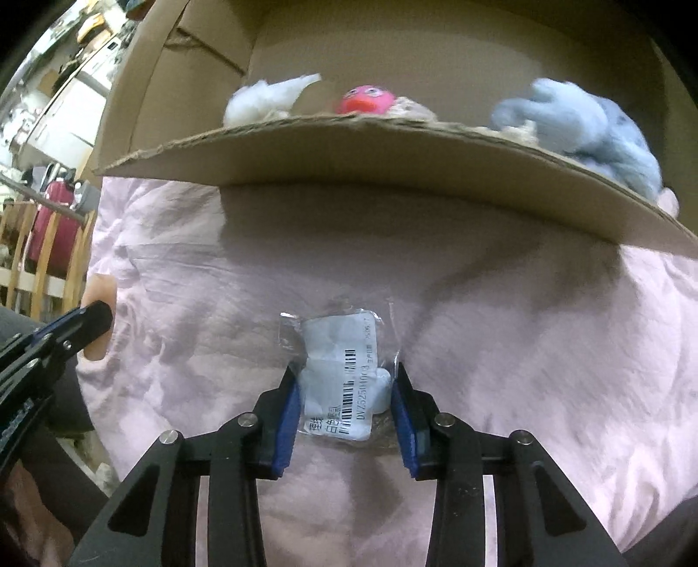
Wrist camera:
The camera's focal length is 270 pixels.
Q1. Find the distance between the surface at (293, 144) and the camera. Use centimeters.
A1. roughly 6.3 cm

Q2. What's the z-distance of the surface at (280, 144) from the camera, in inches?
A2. roughly 2.5 in

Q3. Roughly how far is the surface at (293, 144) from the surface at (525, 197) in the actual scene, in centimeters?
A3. roughly 8.5 cm

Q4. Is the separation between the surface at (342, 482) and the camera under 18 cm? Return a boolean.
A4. true

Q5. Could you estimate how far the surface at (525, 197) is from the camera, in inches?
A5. roughly 3.1 in

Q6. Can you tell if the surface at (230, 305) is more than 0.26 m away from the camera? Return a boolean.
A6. false

